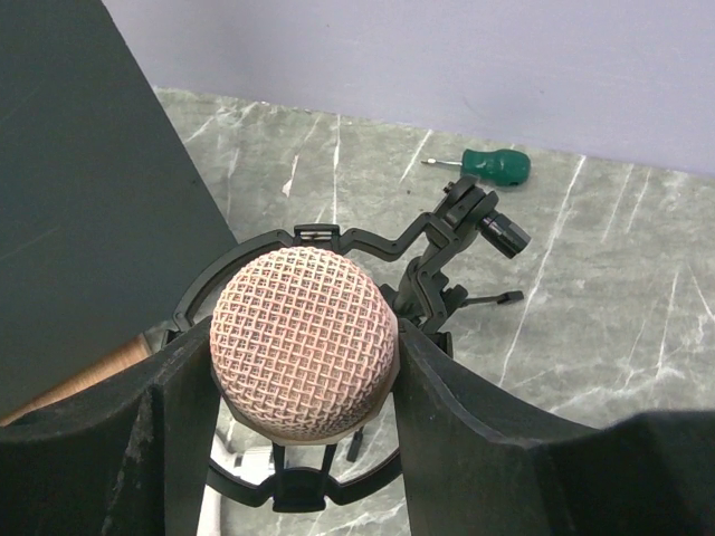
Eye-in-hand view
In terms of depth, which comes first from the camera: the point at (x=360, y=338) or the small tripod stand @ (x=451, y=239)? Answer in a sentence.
The point at (x=360, y=338) is closer to the camera.
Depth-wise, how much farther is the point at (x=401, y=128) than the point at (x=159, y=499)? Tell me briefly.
by 15.6 in
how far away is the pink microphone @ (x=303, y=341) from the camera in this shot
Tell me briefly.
4.4 in.
